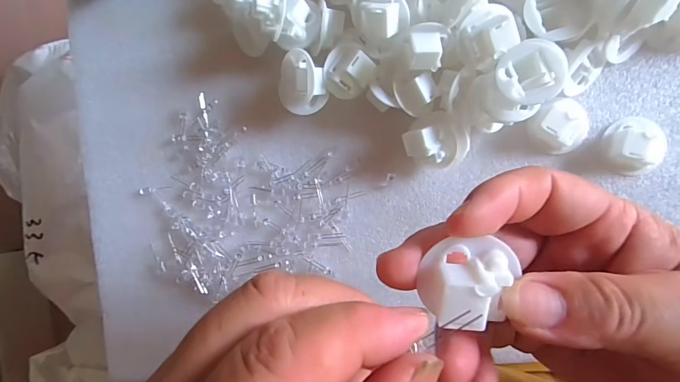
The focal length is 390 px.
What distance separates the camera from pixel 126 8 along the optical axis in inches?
11.33

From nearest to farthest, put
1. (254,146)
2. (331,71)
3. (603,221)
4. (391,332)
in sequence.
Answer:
(391,332) → (603,221) → (331,71) → (254,146)

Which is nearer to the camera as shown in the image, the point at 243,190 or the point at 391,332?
the point at 391,332

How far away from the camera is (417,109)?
23.5 cm

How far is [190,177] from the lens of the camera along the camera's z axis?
27.7 cm

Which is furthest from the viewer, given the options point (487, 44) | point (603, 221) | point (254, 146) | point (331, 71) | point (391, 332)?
point (254, 146)

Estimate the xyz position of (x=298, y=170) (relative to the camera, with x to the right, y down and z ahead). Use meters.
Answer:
(-0.028, -0.014, 0.262)

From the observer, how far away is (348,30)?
243 mm

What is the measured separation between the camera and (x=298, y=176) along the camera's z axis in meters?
0.262

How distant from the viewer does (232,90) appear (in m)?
0.270

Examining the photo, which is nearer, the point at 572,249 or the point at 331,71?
the point at 572,249

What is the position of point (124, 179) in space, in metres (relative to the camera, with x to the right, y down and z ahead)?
(-0.159, -0.009, 0.289)

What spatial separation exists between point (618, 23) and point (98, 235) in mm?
354

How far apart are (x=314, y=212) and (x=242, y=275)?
6.9cm

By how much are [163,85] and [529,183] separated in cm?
25.5

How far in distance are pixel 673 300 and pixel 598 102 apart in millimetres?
155

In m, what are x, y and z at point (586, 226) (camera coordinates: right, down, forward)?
(0.085, 0.012, 0.135)

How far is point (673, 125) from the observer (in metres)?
0.227

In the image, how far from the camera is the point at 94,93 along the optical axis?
28.8 centimetres

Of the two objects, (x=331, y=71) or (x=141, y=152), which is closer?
(x=331, y=71)

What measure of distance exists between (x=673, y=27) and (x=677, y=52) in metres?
0.016

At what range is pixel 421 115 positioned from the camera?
9.29 inches

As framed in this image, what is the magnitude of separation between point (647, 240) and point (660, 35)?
158 millimetres
